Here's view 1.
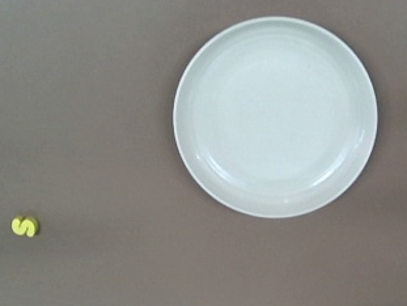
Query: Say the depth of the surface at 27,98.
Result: 542 millimeters
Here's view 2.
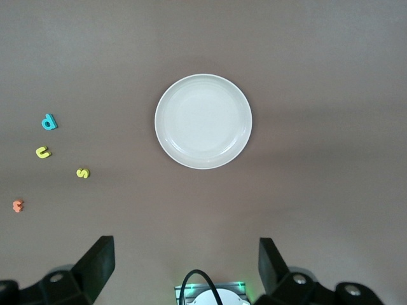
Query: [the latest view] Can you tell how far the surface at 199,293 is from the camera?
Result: 689 millimeters
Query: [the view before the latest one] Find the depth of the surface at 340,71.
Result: 482 millimeters
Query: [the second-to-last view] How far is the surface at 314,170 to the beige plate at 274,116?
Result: 70 millimeters
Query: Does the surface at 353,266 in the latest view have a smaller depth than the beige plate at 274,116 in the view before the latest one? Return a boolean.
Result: false
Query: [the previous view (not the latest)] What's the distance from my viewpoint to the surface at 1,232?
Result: 590 millimeters
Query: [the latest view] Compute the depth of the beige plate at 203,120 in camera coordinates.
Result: 520 millimeters
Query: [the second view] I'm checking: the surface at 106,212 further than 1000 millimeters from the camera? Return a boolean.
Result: false
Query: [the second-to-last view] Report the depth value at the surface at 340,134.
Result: 504 millimeters
